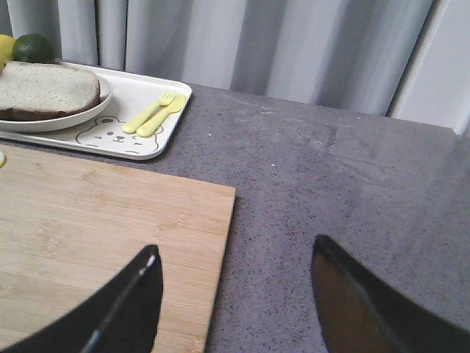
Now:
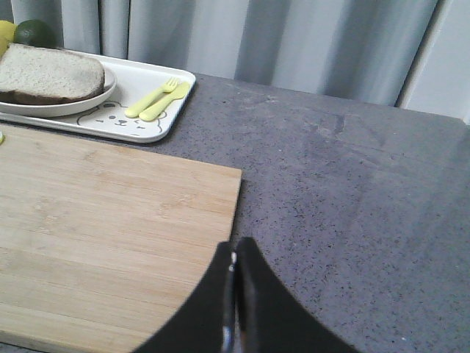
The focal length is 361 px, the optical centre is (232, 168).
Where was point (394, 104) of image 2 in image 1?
[385, 114]
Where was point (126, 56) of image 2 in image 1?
[124, 67]
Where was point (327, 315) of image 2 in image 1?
[315, 334]
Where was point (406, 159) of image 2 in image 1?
[396, 173]
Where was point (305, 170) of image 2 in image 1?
[297, 185]
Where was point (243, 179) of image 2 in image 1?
[237, 196]
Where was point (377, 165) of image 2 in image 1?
[368, 178]
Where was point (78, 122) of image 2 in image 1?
[77, 139]
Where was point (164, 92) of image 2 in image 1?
[160, 105]
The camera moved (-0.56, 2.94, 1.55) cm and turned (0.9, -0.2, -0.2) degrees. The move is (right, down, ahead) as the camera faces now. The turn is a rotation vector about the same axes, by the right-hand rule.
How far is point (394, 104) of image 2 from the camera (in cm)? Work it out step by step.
Same point in image 1: (385, 114)
Lens distortion: small
With the camera's turn undone = (385, 114) rotated by (-0.9, 0.2, 0.2) degrees = (386, 120)
Parallax in y = 120 − 104 = 16 px
Pixels from centre = 120 − 168 = -48 px
Depth = (focal length × move down − pixels from centre × move ahead) / parallax = (361 × 2.94 − (-48) × 1.55) / 16 = (1061.34 − (-74.4)) / 16 = 1135.74 / 16 = 71.0 cm
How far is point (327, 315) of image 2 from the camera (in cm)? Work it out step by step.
Same point in image 1: (315, 334)
Lens distortion: small
With the camera's turn undone = (315, 334) rotated by (-0.9, 0.2, 0.2) degrees = (316, 341)
Parallax in y = 341 − 315 = 26 px
Pixels from centre = 341 − 168 = 173 px
Depth = (focal length × move down − pixels from centre × move ahead) / parallax = (361 × 2.94 − 173 × 1.55) / 26 = (1061.34 − 268.15) / 26 = 793.19 / 26 = 30.5 cm
